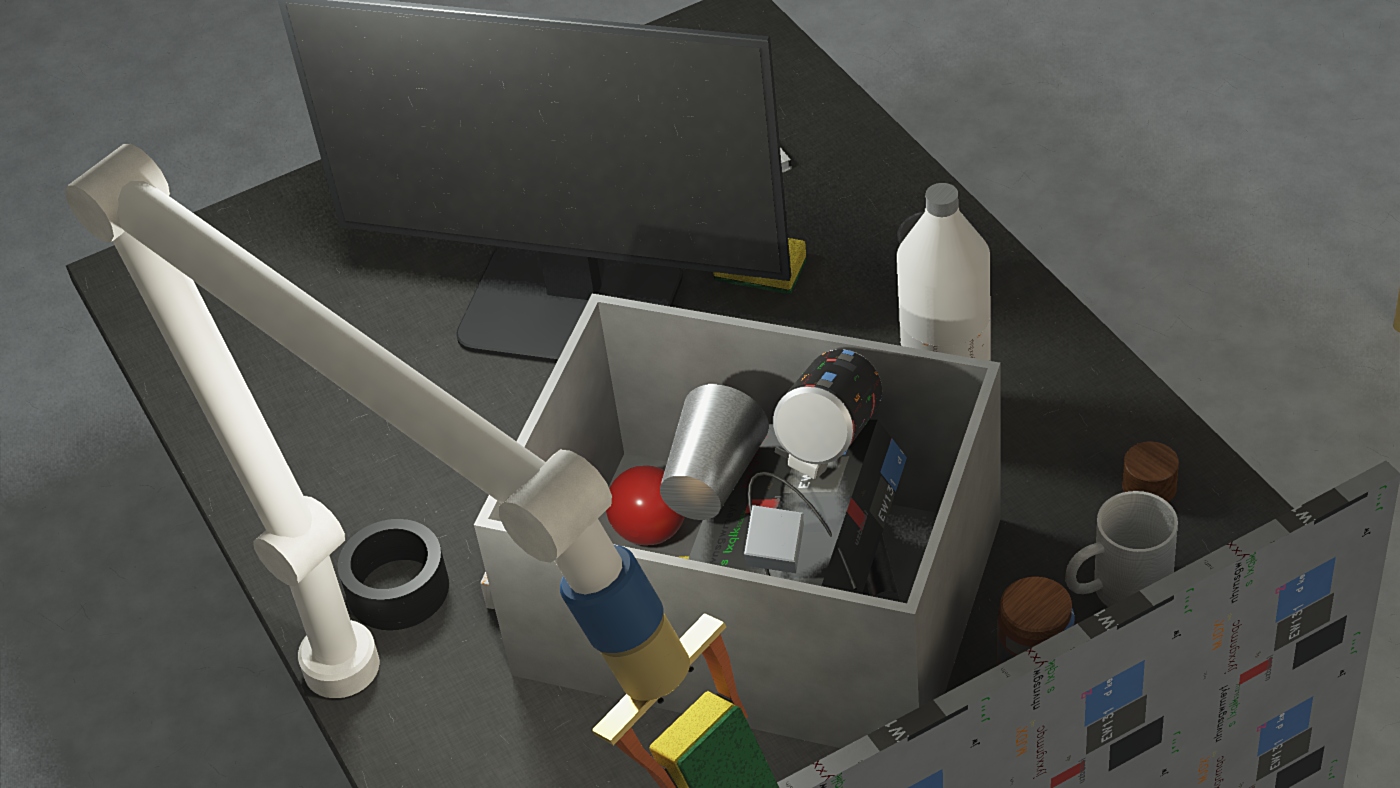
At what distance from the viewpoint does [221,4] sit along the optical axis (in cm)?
410.0

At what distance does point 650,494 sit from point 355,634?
1.019 ft

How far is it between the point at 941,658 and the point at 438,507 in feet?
1.853

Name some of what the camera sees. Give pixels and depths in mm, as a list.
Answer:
- cup (711,449): 2135 mm

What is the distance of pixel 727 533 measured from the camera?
217.1cm

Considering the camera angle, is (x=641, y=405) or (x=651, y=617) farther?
(x=641, y=405)

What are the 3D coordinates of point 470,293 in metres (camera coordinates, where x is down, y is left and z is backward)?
(-0.111, 0.254, -2.587)

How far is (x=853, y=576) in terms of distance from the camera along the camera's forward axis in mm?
2115

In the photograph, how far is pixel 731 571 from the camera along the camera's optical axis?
1.994 meters

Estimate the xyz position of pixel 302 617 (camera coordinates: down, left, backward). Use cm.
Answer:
(20.6, 36.7, -215.8)

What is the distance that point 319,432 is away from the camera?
2.461 meters

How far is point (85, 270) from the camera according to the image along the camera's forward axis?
2673 millimetres

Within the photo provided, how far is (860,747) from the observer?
1.943m

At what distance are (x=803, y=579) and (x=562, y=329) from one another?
548 mm

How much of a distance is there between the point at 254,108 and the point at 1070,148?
1.344 m

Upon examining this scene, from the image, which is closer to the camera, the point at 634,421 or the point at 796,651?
the point at 796,651

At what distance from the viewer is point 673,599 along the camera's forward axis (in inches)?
80.35

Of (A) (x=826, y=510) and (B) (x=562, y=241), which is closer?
(A) (x=826, y=510)
